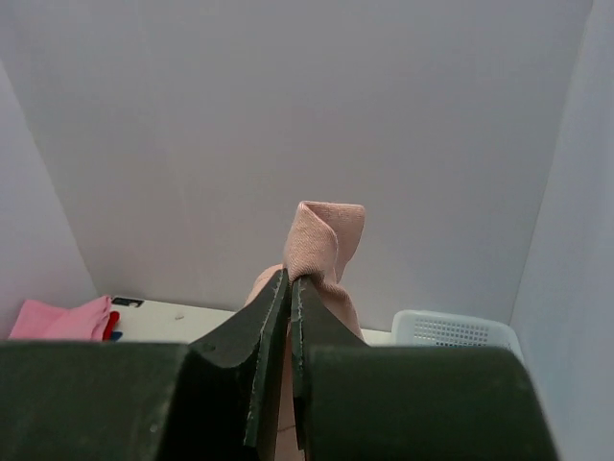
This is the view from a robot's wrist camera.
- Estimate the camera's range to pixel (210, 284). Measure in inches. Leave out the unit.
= 42.8
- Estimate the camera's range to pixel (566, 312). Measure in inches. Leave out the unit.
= 23.6
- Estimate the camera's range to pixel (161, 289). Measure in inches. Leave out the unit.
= 45.1
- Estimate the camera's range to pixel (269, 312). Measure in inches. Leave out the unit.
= 3.9
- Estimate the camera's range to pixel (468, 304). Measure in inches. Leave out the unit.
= 35.6
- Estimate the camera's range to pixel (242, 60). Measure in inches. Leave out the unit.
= 29.8
